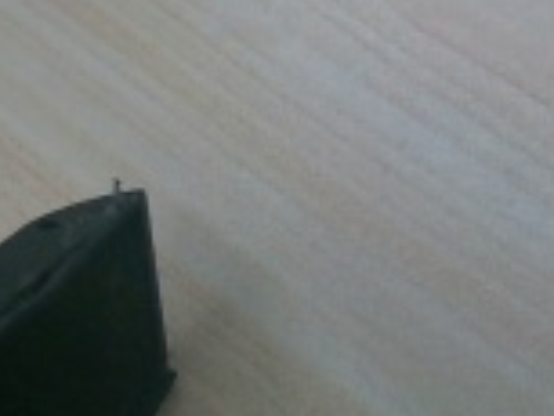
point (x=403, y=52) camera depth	11.9 cm.
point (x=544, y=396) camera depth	9.7 cm.
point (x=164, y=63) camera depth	12.9 cm.
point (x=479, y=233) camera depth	10.7 cm.
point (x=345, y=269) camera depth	11.0 cm.
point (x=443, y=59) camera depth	11.7 cm.
